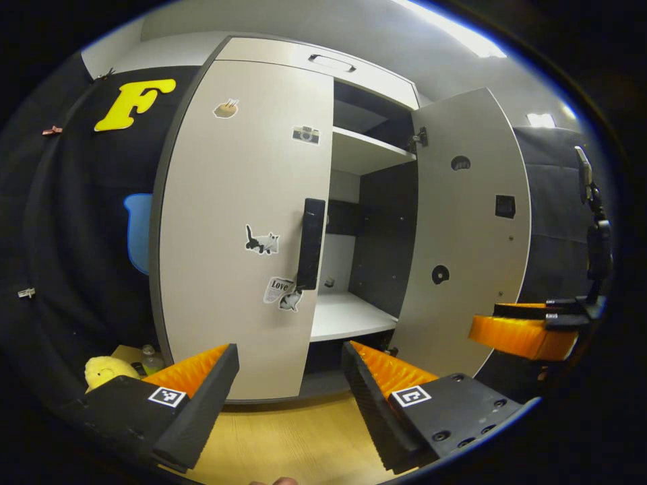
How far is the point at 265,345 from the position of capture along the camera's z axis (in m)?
0.334

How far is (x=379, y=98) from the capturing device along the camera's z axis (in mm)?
410

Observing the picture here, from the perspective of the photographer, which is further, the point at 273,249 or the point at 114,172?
the point at 114,172

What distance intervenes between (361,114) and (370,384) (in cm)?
65.9

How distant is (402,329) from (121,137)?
3.553ft

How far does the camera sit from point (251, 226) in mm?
298

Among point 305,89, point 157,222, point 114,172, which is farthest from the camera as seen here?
point 114,172

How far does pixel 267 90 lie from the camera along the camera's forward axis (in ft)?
0.922

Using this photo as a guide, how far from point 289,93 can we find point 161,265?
1.291ft

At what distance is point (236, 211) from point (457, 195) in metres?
0.388

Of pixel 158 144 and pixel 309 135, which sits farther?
pixel 158 144

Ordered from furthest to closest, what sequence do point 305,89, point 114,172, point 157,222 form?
point 114,172, point 305,89, point 157,222

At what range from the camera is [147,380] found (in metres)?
0.061

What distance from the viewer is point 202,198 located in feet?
0.860

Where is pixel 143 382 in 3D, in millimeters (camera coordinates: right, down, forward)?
(-81, 77, 53)

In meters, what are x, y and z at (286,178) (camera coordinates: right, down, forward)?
(-0.054, -0.111, 0.312)

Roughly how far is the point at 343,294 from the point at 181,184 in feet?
1.985

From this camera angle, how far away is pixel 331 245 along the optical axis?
0.689 meters

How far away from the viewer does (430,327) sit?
379mm

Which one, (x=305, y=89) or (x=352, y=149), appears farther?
(x=352, y=149)

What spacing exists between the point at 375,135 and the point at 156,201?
61.4cm

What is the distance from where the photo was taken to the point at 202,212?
0.869 ft

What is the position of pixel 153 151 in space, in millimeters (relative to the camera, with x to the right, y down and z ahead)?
(-531, -349, 478)
